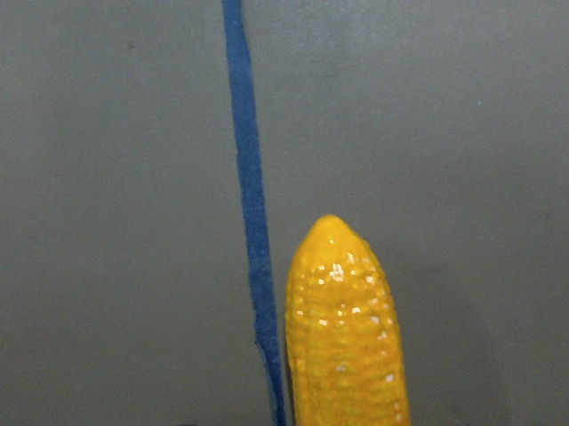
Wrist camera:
From where the picture was taken, the surface at (471, 225) is about 18.2 cm away.
Along the camera's viewing axis, the surface at (170, 296) is 18.8 cm out.
The distance from the surface at (471, 225) to the surface at (398, 182) is 3.7 cm.
The distance from the camera to the surface at (196, 253) is 18.8 cm.
A straight line from the surface at (163, 193) to the surface at (196, 253) would be 3.1 cm long.
Measured in 3D, the distance from the surface at (152, 72) to the surface at (183, 36) is 2.2 cm.
The distance between the lens and the surface at (183, 36) is 18.8 cm.
